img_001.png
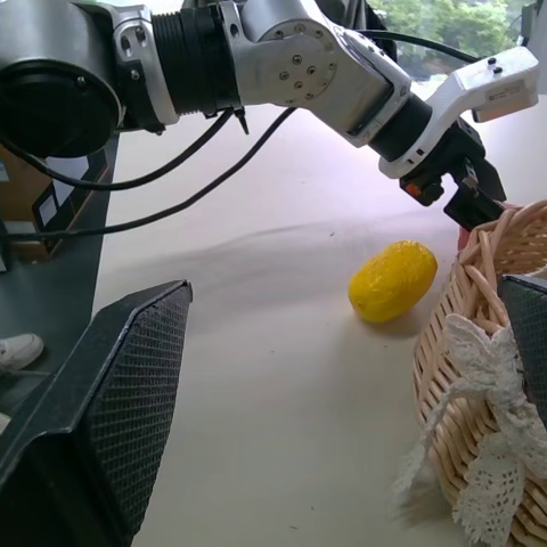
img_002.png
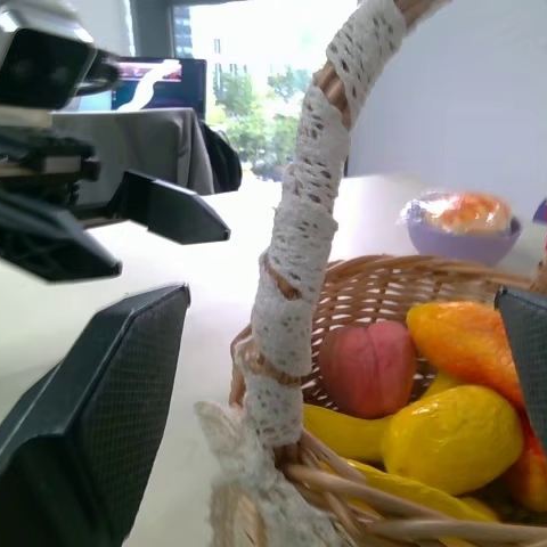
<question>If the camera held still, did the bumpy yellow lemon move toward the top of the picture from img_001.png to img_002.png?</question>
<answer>no</answer>
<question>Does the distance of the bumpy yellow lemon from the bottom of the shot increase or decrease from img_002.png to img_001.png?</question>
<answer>increase</answer>
